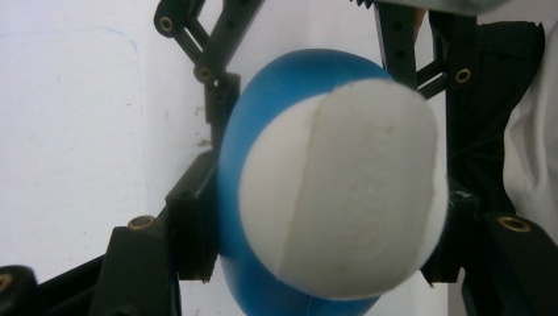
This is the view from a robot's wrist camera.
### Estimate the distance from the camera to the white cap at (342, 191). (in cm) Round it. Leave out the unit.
6

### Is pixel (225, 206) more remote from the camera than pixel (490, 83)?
Nope.

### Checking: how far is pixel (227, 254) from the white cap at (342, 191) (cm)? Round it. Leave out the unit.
4

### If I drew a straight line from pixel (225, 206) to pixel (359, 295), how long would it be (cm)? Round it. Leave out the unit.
4

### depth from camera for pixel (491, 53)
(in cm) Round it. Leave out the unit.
37

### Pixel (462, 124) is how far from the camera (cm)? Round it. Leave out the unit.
39

